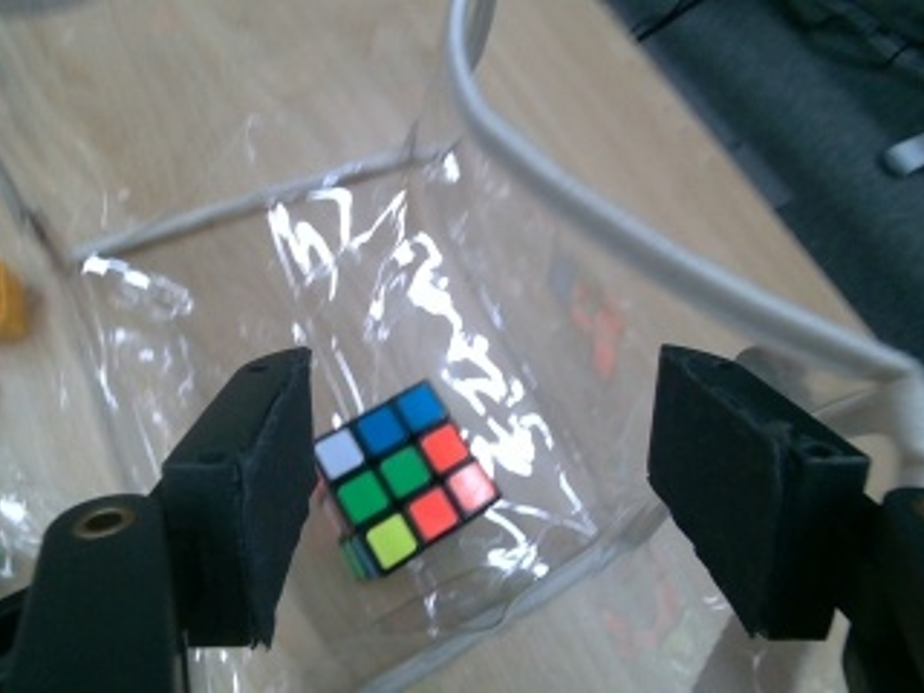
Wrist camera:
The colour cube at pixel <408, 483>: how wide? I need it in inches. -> The width across the colour cube at pixel <408, 483> works out to 2.2 inches.
